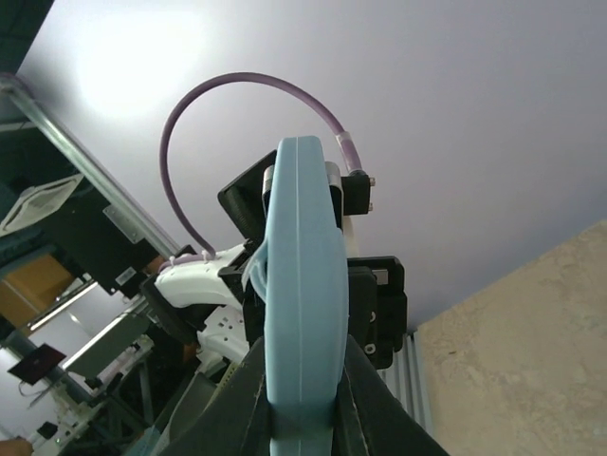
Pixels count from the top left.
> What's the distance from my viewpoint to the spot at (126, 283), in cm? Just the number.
87.1
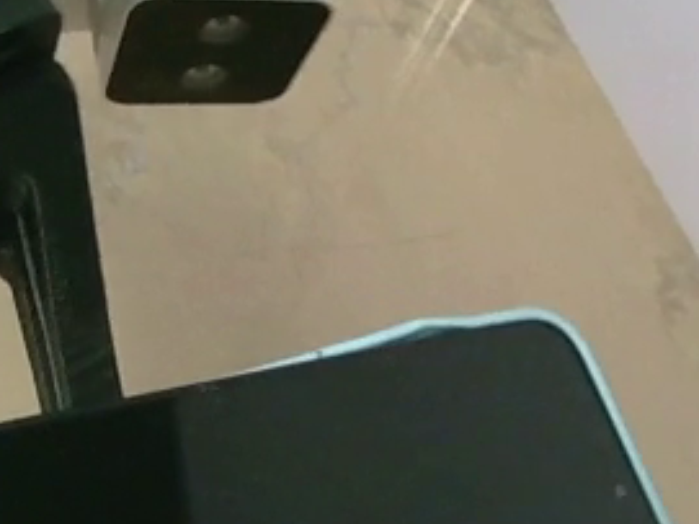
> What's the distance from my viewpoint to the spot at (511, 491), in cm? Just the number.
20.0
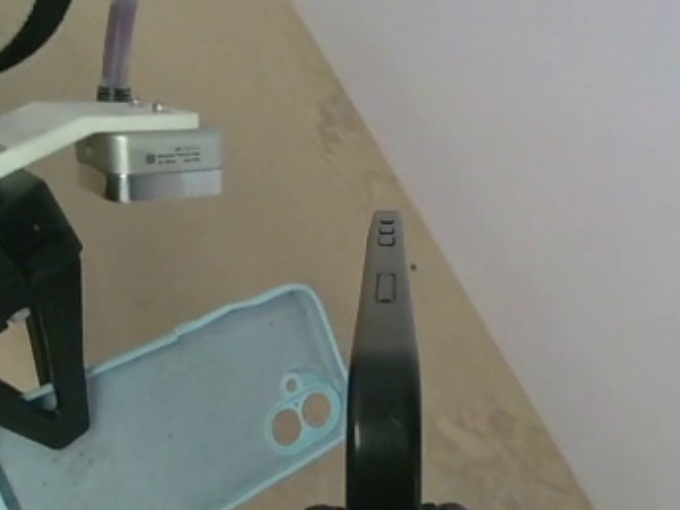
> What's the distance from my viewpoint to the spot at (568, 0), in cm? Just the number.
51.4
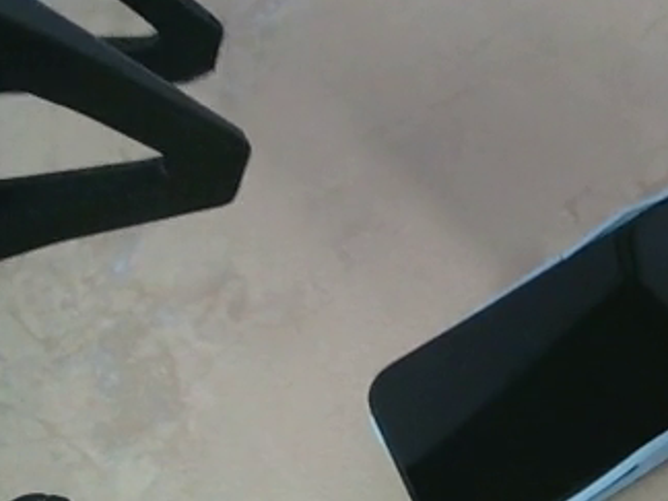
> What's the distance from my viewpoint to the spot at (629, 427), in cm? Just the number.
22.0
